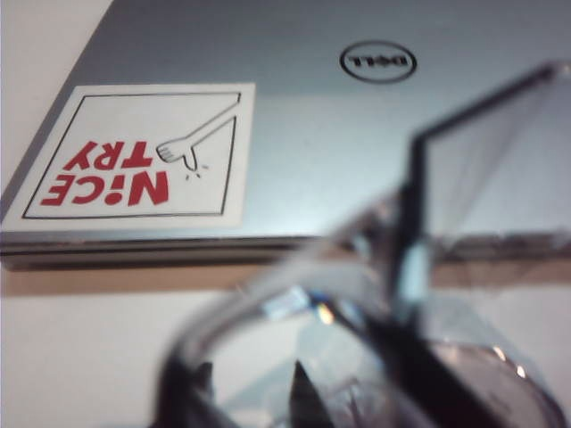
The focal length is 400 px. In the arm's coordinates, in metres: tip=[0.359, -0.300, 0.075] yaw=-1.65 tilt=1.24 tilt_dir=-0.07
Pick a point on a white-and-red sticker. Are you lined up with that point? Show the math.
White-and-red sticker: pixel (144, 156)
Spot straight below the gripper: (262, 422)
Error right in the image ~ -0.056 m
Error up in the image ~ 0.098 m
Image right, in the arm's axes = (cos(yaw), sin(yaw)) = (cos(-1.65), sin(-1.65)) = (-0.079, -0.997)
Image up, in the arm's axes = (-sin(yaw), cos(yaw)) = (0.997, -0.079)
Move = error right * image right + error up * image up = -0.056 * (-0.079, -0.997) + 0.098 * (0.997, -0.079) = (0.102, 0.048) m
New position = tip + move = (0.359, -0.300) + (0.102, 0.048) = (0.461, -0.252) m
Length of the move = sqrt(0.102**2 + 0.048**2) = 0.113 m
Lined up (within 0.02 m)? 0.113 >= 0.02, so no
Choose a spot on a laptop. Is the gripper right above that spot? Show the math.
Laptop: pixel (294, 117)
Spot straight below the gripper: (262, 422)
Error right in the image ~ 0.008 m
Error up in the image ~ 0.124 m
Image right, in the arm's axes = (cos(yaw), sin(yaw)) = (cos(-1.65), sin(-1.65)) = (-0.079, -0.997)
Image up, in the arm's axes = (-sin(yaw), cos(yaw)) = (0.997, -0.079)
Move = error right * image right + error up * image up = 0.008 * (-0.079, -0.997) + 0.124 * (0.997, -0.079) = (0.123, -0.018) m
New position = tip + move = (0.359, -0.300) + (0.123, -0.018) = (0.482, -0.318) m
Length of the move = sqrt(0.123**2 + (-0.018)**2) = 0.124 m
Lined up (within 0.02 m)? 0.124 >= 0.02, so no
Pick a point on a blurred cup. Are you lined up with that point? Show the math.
Blurred cup: pixel (464, 205)
Spot straight below the gripper: (262, 422)
Error right in the image ~ 0.074 m
Error up in the image ~ 0.071 m
Image right, in the arm's axes = (cos(yaw), sin(yaw)) = (cos(-1.65), sin(-1.65)) = (-0.079, -0.997)
Image up, in the arm's axes = (-sin(yaw), cos(yaw)) = (0.997, -0.079)
Move = error right * image right + error up * image up = 0.074 * (-0.079, -0.997) + 0.071 * (0.997, -0.079) = (0.065, -0.079) m
New position = tip + move = (0.359, -0.300) + (0.065, -0.079) = (0.424, -0.379) m
Length of the move = sqrt(0.065**2 + (-0.079)**2) = 0.102 m
Lined up (within 0.02 m)? 0.102 >= 0.02, so no
